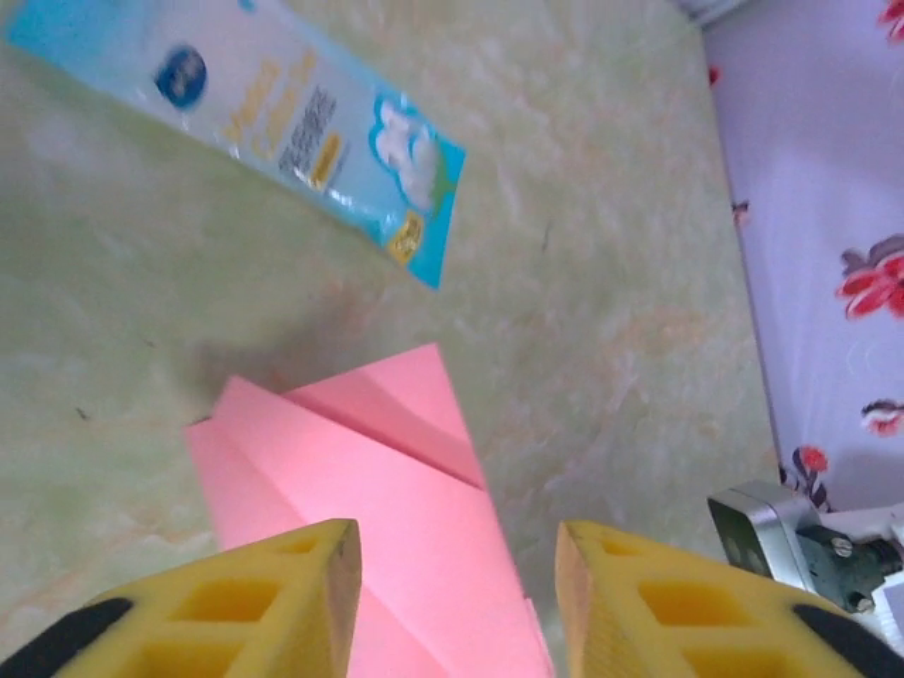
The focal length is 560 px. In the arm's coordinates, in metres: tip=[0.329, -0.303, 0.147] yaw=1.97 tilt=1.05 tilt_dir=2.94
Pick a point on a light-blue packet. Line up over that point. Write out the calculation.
Light-blue packet: pixel (247, 134)
Where the gripper would land: (185, 501)
Gap right in the image ≈ -0.005 m (as if seen from straight overhead; perspective puts the point's pixel right of the landing spot)
Gap up in the image ≈ 0.133 m
Image right, in the arm's axes = (cos(yaw), sin(yaw)) = (cos(1.97), sin(1.97)) = (-0.389, 0.921)
Image up, in the arm's axes = (-sin(yaw), cos(yaw)) = (-0.921, -0.389)
Move = gap right × image right + gap up × image up = -0.005 × (-0.389, 0.921) + 0.133 × (-0.921, -0.389) = (-0.121, -0.056) m
Goal = tip + move = (0.329, -0.303) + (-0.121, -0.056) = (0.208, -0.359) m
Distance to move = √((-0.121)² + (-0.056)²) = 0.133 m
Lined up before moving (within 0.02 m)? 0.133 ≥ 0.02, so no
